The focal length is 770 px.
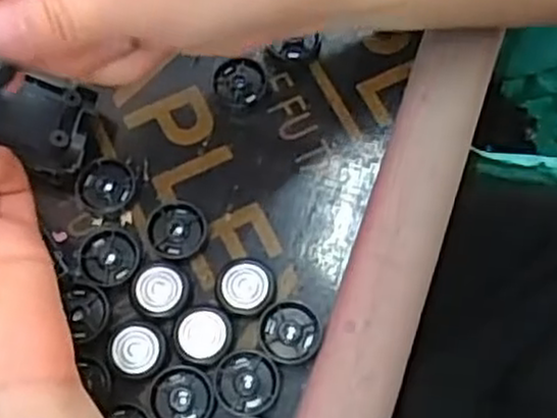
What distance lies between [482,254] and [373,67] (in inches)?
5.73

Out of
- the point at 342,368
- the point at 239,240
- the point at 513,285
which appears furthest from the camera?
the point at 513,285

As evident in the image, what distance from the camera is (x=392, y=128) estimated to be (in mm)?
333

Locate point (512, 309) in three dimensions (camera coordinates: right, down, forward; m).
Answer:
(0.125, 0.054, 0.410)

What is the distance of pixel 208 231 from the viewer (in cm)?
31.9

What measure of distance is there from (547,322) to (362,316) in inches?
6.03

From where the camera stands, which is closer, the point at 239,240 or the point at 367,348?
the point at 367,348

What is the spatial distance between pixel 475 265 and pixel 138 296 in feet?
0.69

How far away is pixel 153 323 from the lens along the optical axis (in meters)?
0.30

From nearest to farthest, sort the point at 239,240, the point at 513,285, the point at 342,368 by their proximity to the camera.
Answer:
the point at 342,368 → the point at 239,240 → the point at 513,285

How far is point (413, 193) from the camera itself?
31.1 cm

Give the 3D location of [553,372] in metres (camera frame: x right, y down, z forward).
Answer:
(0.136, 0.081, 0.381)

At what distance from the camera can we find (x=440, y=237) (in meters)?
0.31

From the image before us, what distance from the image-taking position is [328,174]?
0.33 m

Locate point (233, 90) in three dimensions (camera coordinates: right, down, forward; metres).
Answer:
(-0.020, -0.052, 0.339)

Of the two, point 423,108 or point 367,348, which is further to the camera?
point 423,108

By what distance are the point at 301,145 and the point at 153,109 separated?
6.8 cm

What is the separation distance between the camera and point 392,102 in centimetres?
34.0

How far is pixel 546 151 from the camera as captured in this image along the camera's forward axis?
0.94 meters

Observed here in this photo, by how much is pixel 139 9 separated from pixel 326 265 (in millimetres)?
129

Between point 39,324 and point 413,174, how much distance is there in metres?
0.16

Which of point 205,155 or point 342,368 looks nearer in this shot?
point 342,368

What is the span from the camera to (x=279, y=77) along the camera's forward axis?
343 millimetres
